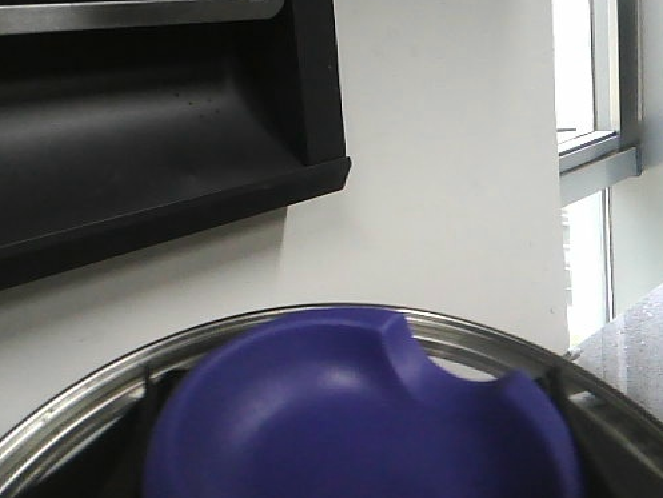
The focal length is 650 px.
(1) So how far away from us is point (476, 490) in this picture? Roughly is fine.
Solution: 8 centimeters
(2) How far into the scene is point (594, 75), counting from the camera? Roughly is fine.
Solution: 148 centimeters
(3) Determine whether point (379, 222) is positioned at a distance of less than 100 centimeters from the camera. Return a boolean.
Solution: true
